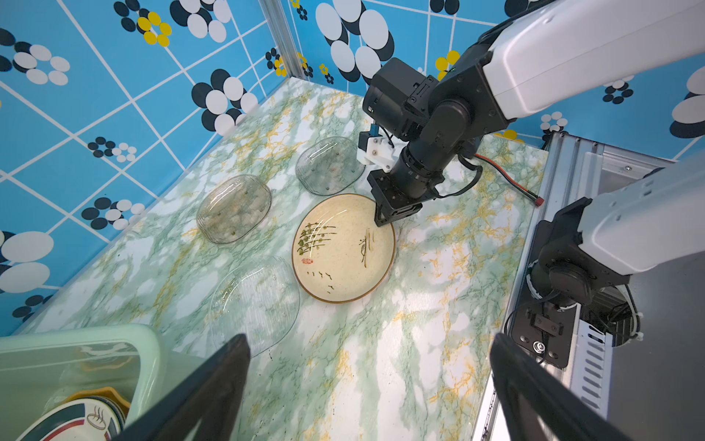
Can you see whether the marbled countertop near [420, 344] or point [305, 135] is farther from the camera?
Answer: My answer is point [305, 135].
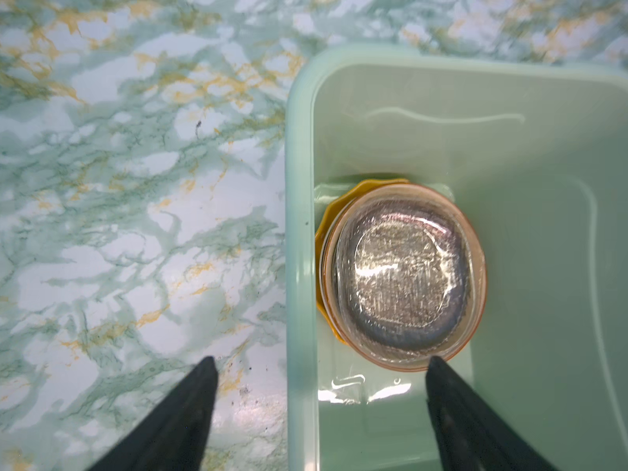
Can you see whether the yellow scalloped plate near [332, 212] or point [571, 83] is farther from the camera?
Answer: My answer is the yellow scalloped plate near [332, 212].
